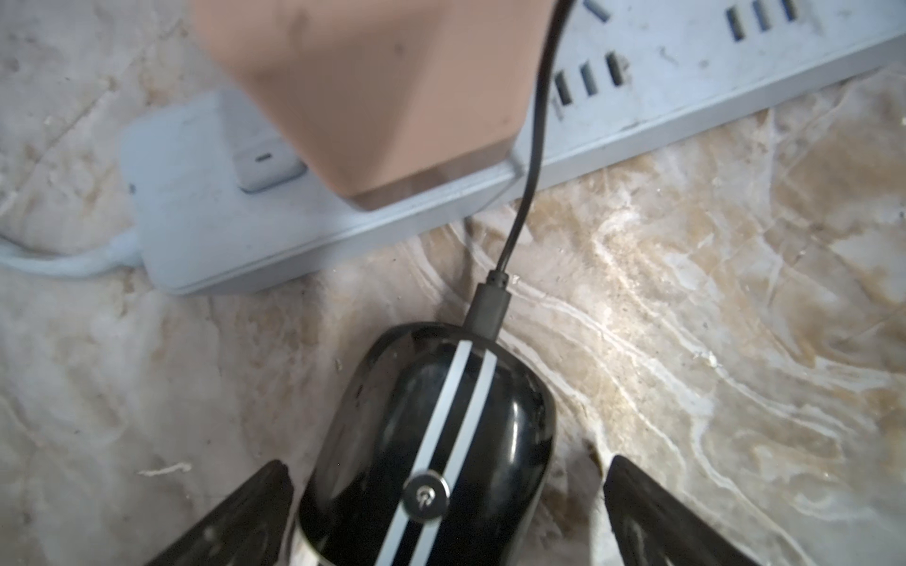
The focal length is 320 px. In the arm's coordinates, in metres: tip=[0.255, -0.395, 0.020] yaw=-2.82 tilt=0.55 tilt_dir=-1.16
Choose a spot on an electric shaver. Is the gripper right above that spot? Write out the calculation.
Electric shaver: at (466, 403)
Where the gripper would land: (447, 473)
Offset right in the picture ≈ 0.006 m
Offset up in the picture ≈ 0.027 m
Picture right, in the arm's axes = (cos(yaw), sin(yaw)) = (cos(-2.82), sin(-2.82)) = (-0.949, -0.316)
Picture up, in the arm's axes = (-sin(yaw), cos(yaw)) = (0.316, -0.949)
Move = offset right × picture right + offset up × picture up = 0.006 × (-0.949, -0.316) + 0.027 × (0.316, -0.949) = (0.003, -0.028) m
Target = tip + move = (0.255, -0.395) + (0.003, -0.028) = (0.258, -0.423) m
Distance to move = √(0.003² + (-0.028)²) = 0.028 m
Lined up (within 0.02 m)? 0.028 ≥ 0.02, so no
